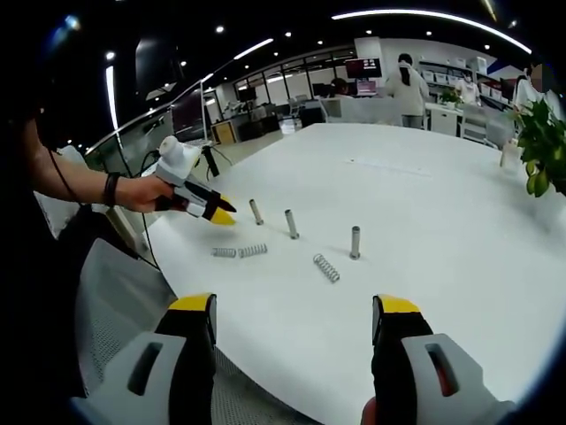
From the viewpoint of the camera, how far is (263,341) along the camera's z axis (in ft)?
0.647

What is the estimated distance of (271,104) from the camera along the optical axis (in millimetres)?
4962

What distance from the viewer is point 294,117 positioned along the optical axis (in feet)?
16.690

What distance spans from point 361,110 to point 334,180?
1.010 metres

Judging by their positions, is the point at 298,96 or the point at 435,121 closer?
the point at 435,121

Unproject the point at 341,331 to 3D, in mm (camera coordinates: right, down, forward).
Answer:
(62, 138, 189)

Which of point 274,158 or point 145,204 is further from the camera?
point 274,158

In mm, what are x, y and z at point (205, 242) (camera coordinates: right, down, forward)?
(-189, 57, 385)

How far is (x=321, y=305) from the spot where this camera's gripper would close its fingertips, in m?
0.119

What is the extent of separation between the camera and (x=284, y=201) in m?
0.444

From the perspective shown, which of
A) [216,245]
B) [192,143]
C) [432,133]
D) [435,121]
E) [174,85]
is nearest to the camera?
[216,245]

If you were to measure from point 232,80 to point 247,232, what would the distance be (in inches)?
263.34

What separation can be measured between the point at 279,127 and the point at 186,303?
5.571 metres

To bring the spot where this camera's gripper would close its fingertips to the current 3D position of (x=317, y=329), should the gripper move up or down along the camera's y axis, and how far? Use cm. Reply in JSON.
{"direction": "down", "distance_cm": 7.7}

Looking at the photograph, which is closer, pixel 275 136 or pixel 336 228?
pixel 336 228

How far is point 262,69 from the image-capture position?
15.205ft

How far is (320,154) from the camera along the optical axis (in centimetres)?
65.4

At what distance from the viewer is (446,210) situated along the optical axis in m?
0.295

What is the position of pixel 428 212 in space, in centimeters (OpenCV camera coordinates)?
(28.1, -0.9, 30.7)

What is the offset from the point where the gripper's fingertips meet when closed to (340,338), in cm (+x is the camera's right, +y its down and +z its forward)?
(5.5, 8.2, 5.6)

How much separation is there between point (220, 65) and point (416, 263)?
6.186 metres

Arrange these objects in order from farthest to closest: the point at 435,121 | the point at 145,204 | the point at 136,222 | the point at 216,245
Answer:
the point at 136,222, the point at 435,121, the point at 216,245, the point at 145,204

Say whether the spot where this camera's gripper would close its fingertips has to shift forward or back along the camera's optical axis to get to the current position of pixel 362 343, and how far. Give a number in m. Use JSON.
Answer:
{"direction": "forward", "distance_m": 0.044}

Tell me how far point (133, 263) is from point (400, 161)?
2.484 feet

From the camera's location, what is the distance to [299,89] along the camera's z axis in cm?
499.3

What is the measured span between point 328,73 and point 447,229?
246.30 inches

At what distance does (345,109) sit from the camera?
3.801ft
